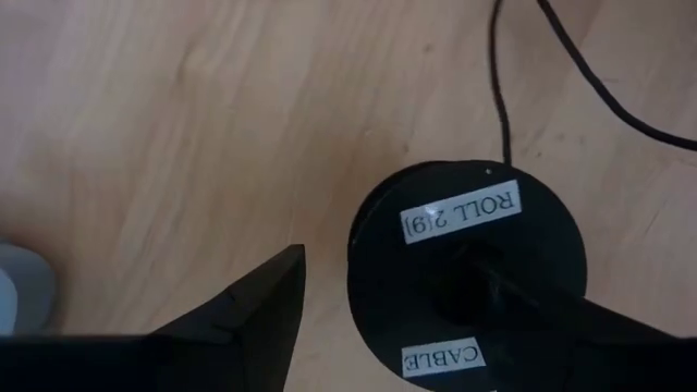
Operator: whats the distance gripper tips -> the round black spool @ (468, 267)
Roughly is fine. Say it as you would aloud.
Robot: Three centimetres.
